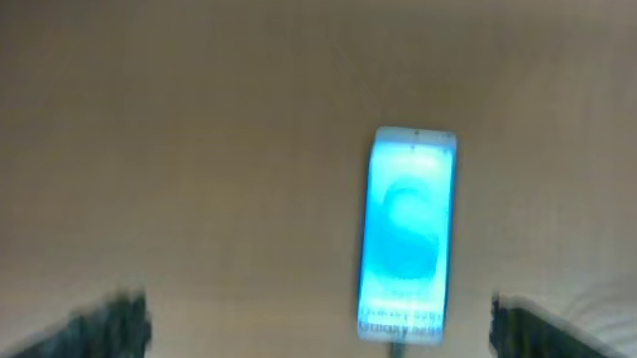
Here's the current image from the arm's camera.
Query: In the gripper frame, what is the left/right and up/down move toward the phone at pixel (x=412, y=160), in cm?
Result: right 7 cm / down 7 cm
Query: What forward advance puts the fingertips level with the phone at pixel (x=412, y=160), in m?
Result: 0.25 m
